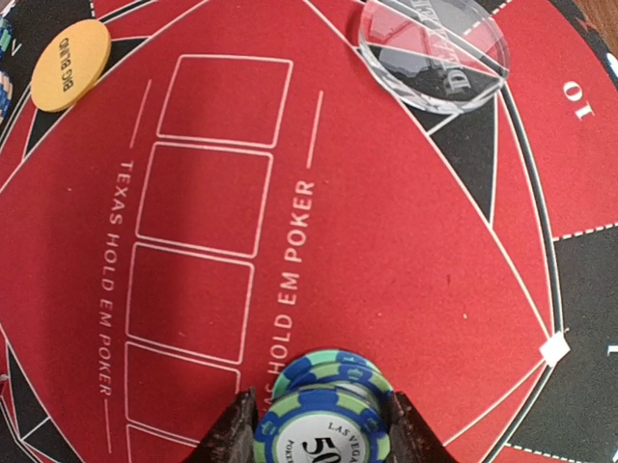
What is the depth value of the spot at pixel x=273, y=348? About 4 in.
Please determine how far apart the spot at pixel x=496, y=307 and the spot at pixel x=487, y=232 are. It comes to 1 in.
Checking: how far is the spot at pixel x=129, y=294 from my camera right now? That's 4 in.
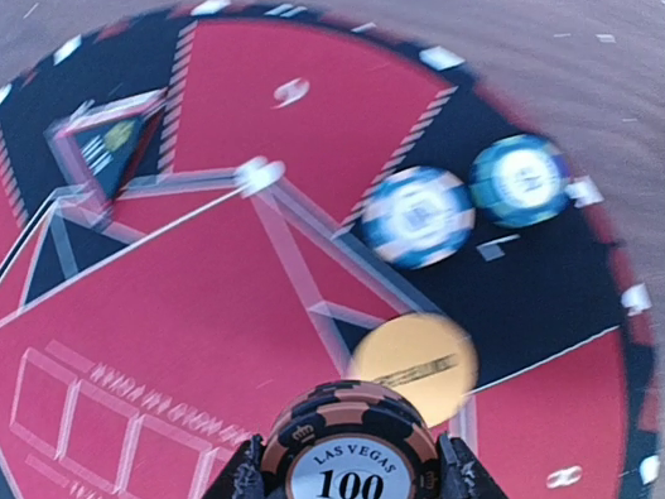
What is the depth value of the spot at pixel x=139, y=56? About 8 in.
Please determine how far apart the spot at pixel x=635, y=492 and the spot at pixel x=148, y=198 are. It comes to 11 in.
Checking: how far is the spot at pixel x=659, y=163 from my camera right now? That's 7 in.
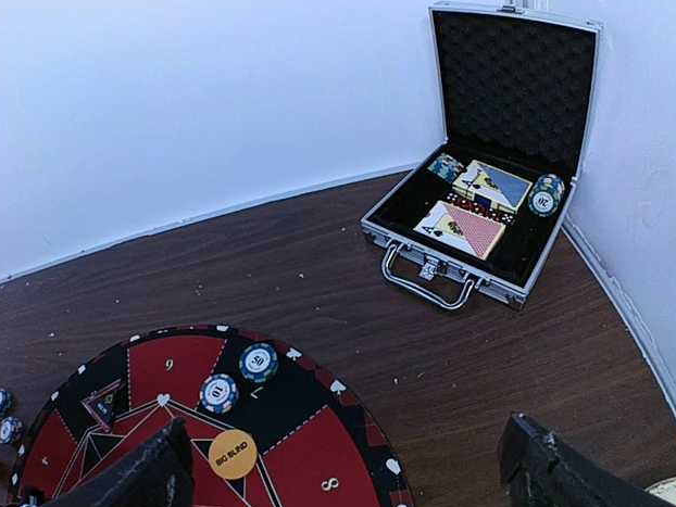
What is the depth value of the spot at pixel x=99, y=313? About 18 in.
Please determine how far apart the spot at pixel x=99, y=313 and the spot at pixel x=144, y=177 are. It comes to 9 in.
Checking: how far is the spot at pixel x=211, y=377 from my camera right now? That's 14 in.
